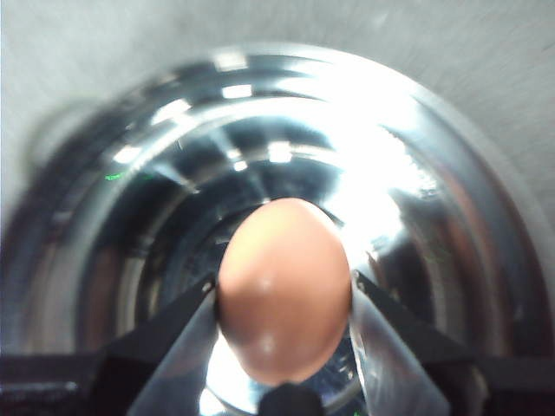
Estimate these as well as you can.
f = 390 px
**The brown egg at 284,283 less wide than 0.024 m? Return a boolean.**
False

